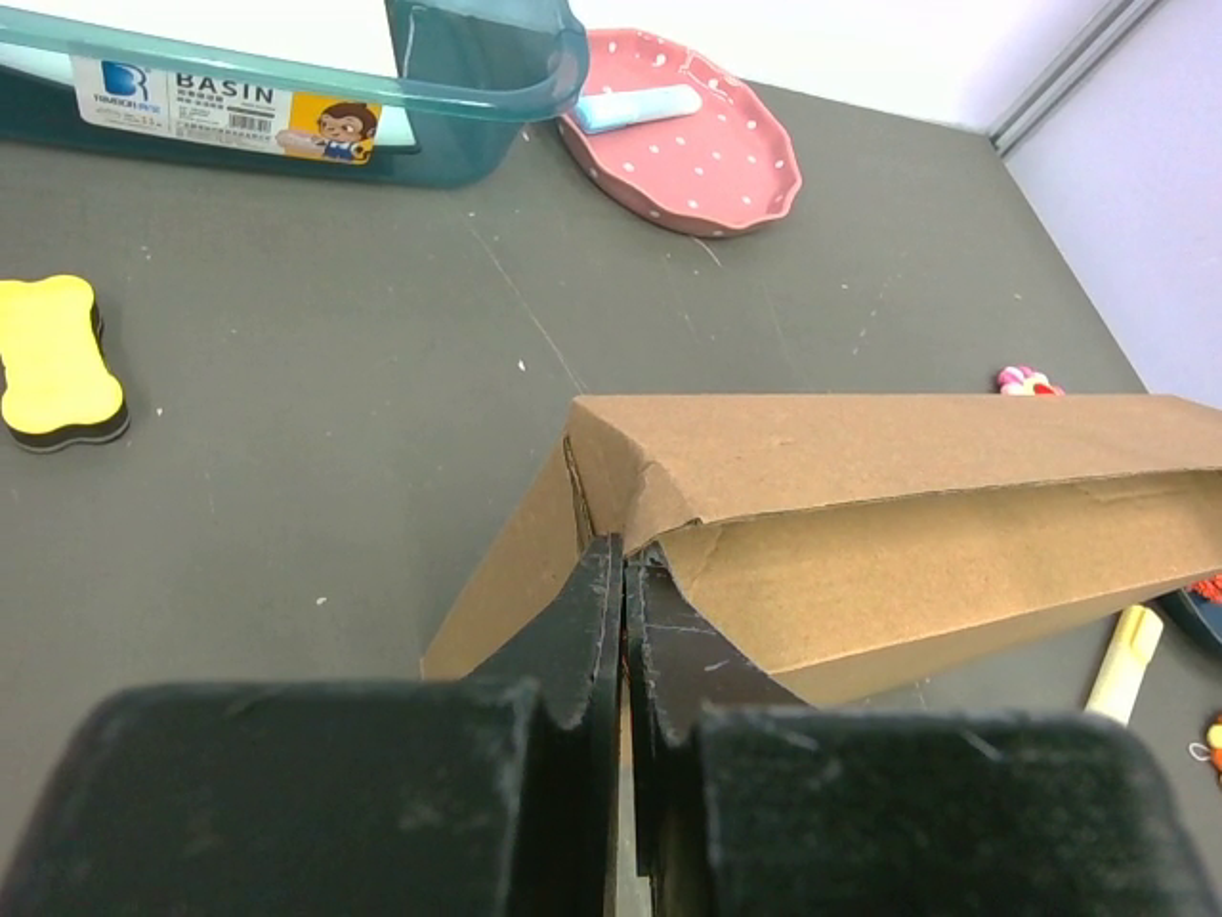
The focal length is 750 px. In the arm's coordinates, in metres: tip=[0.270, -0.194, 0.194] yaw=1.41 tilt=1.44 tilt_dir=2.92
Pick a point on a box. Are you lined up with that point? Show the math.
Box: at (871, 543)
Where the gripper would land if lowered vertically: (625, 556)
Gap right in the picture ≈ 0.075 m
Gap up in the picture ≈ 0.021 m
Picture right, in the arm's axes = (cos(yaw), sin(yaw)) = (cos(1.41), sin(1.41)) = (0.160, 0.987)
Picture up, in the arm's axes = (-sin(yaw), cos(yaw)) = (-0.987, 0.160)
Move = gap right × picture right + gap up × picture up = 0.075 × (0.160, 0.987) + 0.021 × (-0.987, 0.160) = (-0.009, 0.077) m
New position = tip + move = (0.270, -0.194) + (-0.009, 0.077) = (0.261, -0.117) m
Length of the move = √((-0.009)² + 0.077²) = 0.078 m
Lined up (within 0.02 m)? 0.078 ≥ 0.02, so no
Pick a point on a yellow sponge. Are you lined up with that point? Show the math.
Yellow sponge: at (62, 400)
Where the gripper would land if lowered vertically: (625, 556)
Gap right in the picture ≈ -0.164 m
Gap up in the picture ≈ 0.103 m
Picture right, in the arm's axes = (cos(yaw), sin(yaw)) = (cos(1.41), sin(1.41)) = (0.160, 0.987)
Picture up, in the arm's axes = (-sin(yaw), cos(yaw)) = (-0.987, 0.160)
Move = gap right × picture right + gap up × picture up = -0.164 × (0.160, 0.987) + 0.103 × (-0.987, 0.160) = (-0.128, -0.145) m
New position = tip + move = (0.270, -0.194) + (-0.128, -0.145) = (0.142, -0.339) m
Length of the move = √((-0.128)² + (-0.145)²) = 0.193 m
Lined up (within 0.02 m)? 0.193 ≥ 0.02, so no
